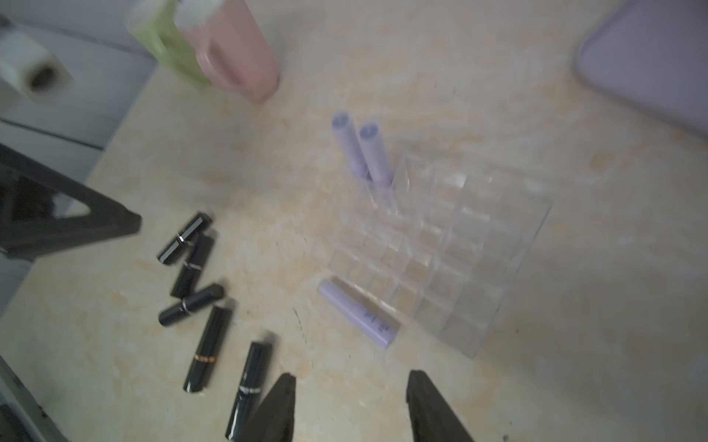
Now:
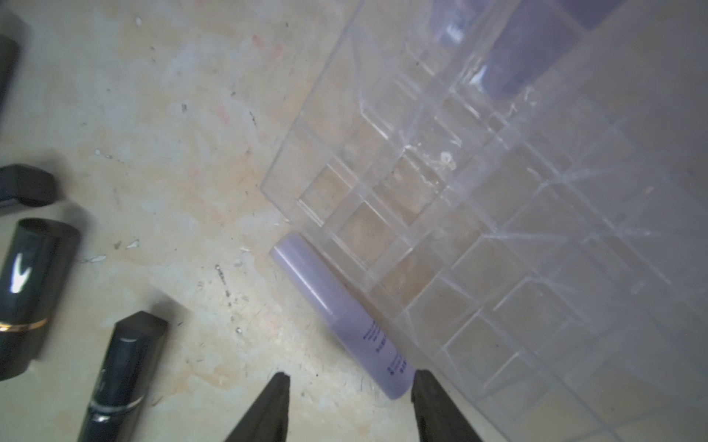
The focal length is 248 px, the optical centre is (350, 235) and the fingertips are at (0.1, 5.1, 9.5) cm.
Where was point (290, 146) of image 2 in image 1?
[320, 245]
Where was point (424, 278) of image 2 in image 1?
[390, 285]
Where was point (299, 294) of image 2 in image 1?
[334, 312]
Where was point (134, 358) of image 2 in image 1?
[260, 358]
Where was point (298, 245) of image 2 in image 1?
[329, 283]
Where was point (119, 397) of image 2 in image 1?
[253, 382]
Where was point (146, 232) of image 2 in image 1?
[261, 302]
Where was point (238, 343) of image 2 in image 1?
[306, 349]
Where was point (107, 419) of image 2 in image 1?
[250, 397]
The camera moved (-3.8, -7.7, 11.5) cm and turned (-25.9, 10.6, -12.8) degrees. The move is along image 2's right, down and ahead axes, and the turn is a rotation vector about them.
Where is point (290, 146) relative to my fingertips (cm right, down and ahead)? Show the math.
Match in image 1: (320, 245)
Lens distortion: small, but non-square pixels can throw off triangulation
Estimated depth ≈ 11.6 cm
Right of the camera ≈ -2.8 cm
Down from the camera ≈ -3.9 cm
From the fingertips = (right, down, depth) - fingertips = (-2.8, -3.9, 11.6) - (0.1, 5.1, 9.5) = (-2.9, -9.0, 2.1) cm
Between the fingers? no
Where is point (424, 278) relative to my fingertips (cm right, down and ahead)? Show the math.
Match in image 1: (390, 285)
Lens distortion: small
Corrected for the turn = (390, 285) rotated by (25.9, -10.6, 12.8) degrees = (344, 174)
Parallax in y = 174 - 278 = -104 px
Pixels from centre = 174 - 235 = -61 px
Depth = (focal length · move down - pixels from centre · move ahead) / parallax = (248 · (-7.7) - (-61) · 11.5) / (-104) = (-1909.6 - (-701.5)) / (-104) = -1208.1 / (-104) = 11.6 cm
Right of the camera = (x - centre x) · depth / focal length = (424 - 350) · 11.6 / 248 = 3.5 cm
Down from the camera = (y - centre y) · depth / focal length = (278 - 235) · 11.6 / 248 = 2.0 cm
From the fingertips = (right, down, depth) - fingertips = (3.5, 2.0, 11.6) - (0.1, 5.1, 9.5) = (3.4, -3.1, 2.1) cm
Between the fingers? no
